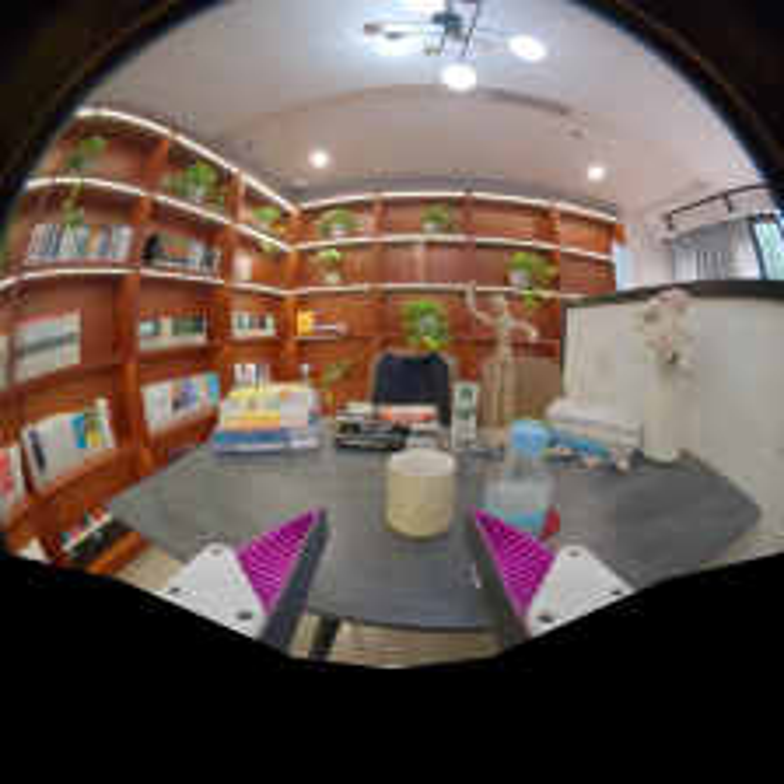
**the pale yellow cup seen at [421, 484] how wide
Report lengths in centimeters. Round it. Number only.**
7

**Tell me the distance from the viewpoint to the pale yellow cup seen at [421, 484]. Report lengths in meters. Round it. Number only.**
0.33

